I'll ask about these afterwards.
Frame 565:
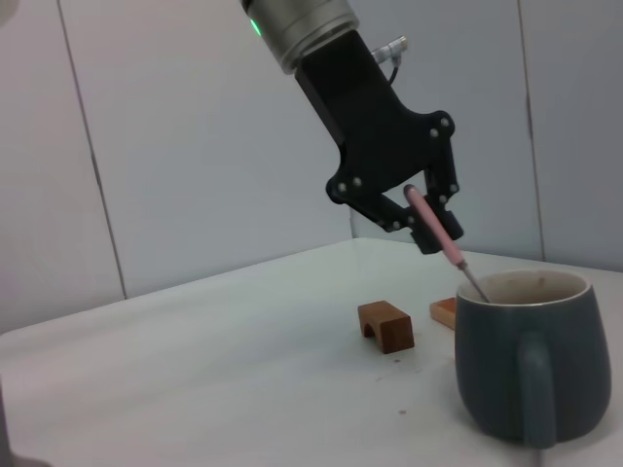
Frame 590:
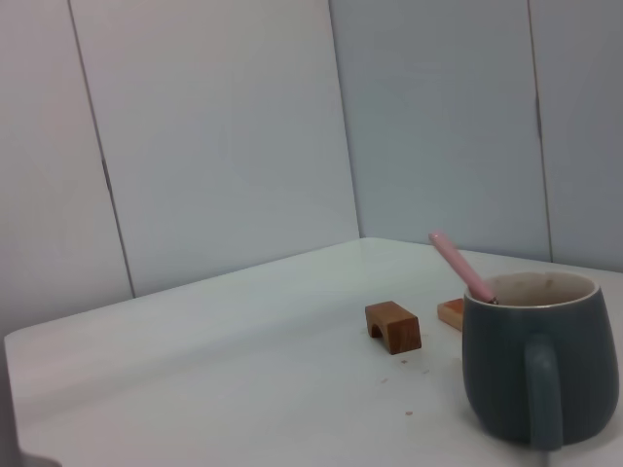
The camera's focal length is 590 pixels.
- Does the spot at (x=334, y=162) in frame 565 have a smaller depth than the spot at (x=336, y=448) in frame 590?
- no
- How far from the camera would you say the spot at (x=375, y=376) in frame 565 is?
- roughly 48.0 centimeters
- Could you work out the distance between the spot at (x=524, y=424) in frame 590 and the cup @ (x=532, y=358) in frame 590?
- roughly 4.9 centimeters
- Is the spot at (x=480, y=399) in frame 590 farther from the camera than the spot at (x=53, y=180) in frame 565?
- no
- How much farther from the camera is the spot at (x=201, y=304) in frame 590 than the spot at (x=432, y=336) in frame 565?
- 24.8 centimeters
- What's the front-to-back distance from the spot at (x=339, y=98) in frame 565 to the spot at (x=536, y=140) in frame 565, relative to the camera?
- roughly 32.7 centimeters
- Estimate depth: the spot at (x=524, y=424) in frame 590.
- roughly 34.0 centimeters
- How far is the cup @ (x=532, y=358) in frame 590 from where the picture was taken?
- roughly 31.6 centimeters
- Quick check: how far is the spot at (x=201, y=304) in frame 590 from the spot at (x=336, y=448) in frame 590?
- roughly 44.3 centimeters
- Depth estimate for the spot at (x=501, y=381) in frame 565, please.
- roughly 34.0 centimeters
